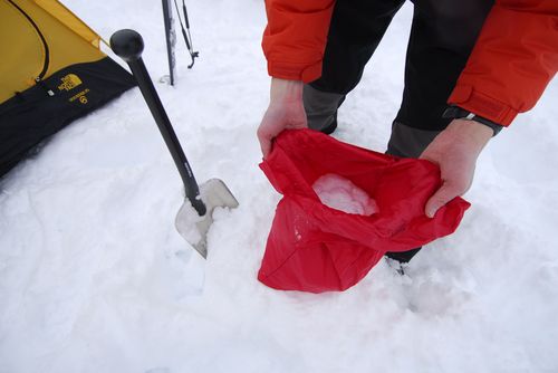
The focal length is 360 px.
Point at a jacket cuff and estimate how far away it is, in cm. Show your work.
Pixel: (482, 105)
Edges: (452, 92), (515, 117)
Size in the image = √((515 - 452)² + (117 - 92)²) = 68 px
Actual size ≈ 10.5 cm
Depth = focal length × actual size / size in the image = 360 × 10.5 / 68 = 55.6 cm
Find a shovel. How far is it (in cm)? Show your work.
Pixel: (193, 193)
Edges: (122, 30), (207, 256)
Size in the image = √((207 - 122)² + (256 - 30)²) = 241 px
Actual size ≈ 62.1 cm
Depth = focal length × actual size / size in the image = 360 × 62.1 / 241 = 92.8 cm
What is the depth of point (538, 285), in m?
0.894
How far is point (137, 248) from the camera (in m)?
0.931
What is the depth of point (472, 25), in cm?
65.6
